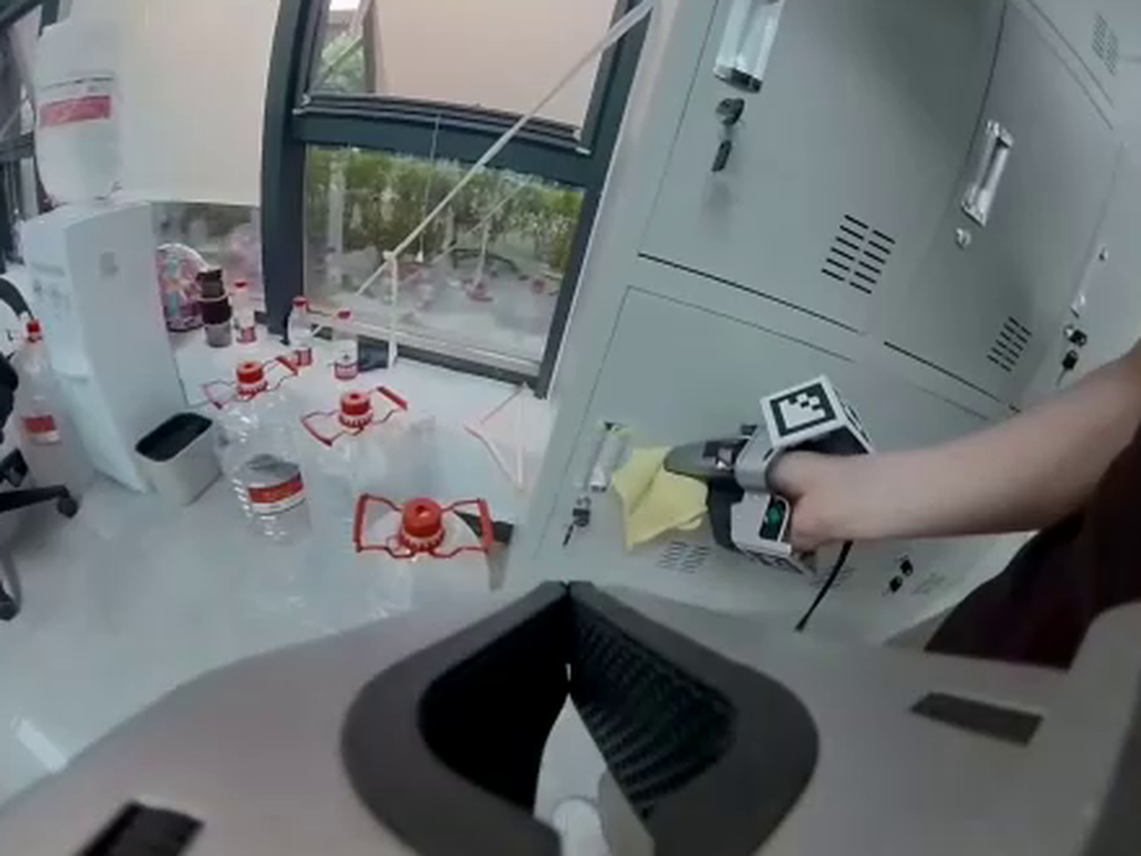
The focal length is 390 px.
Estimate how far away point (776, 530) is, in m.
0.290
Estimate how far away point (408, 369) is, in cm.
116.4
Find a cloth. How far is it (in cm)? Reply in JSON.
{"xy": [652, 494], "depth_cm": 41.8}
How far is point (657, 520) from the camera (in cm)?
40.7
